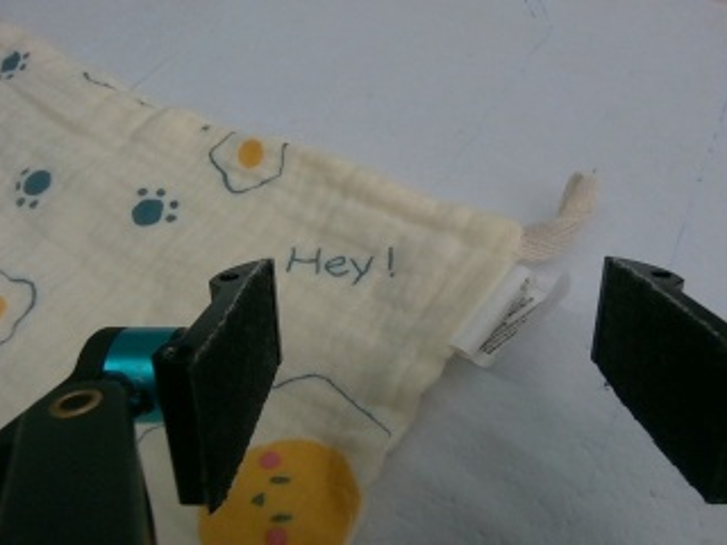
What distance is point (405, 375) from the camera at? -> approx. 12.6 cm
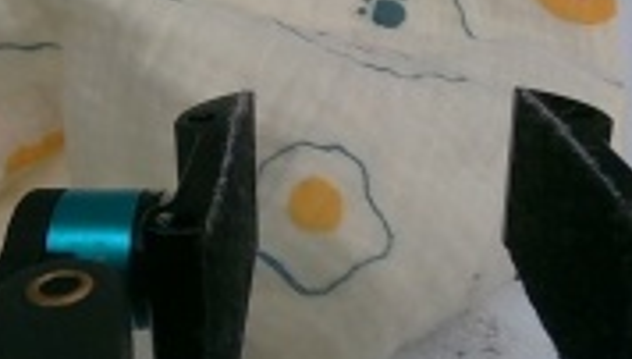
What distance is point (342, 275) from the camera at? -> approx. 15.5 cm
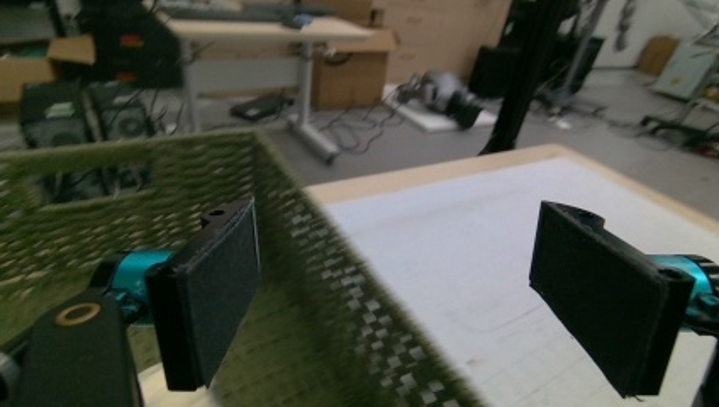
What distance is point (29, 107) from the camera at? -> approx. 122.7 cm
